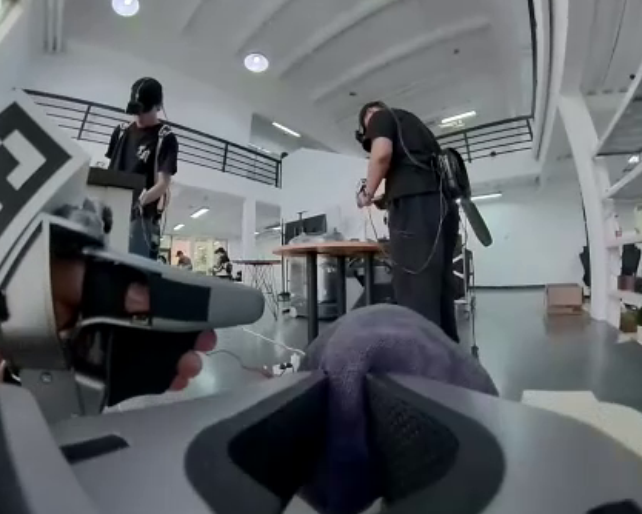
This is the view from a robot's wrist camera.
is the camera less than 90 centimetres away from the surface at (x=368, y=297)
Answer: no
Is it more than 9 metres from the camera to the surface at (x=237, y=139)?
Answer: no
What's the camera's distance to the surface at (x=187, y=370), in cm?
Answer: Looking through the camera, the surface at (x=187, y=370) is about 13.0 centimetres away.
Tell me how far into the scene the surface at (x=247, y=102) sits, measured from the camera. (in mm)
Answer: The z-distance from the camera to the surface at (x=247, y=102) is 5466 millimetres.
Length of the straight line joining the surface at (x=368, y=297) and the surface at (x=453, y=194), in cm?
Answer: The real-world distance between the surface at (x=368, y=297) and the surface at (x=453, y=194) is approximately 86.2 centimetres.
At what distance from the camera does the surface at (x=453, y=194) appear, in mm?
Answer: From the viewpoint of this photo, the surface at (x=453, y=194) is 1057 millimetres away.
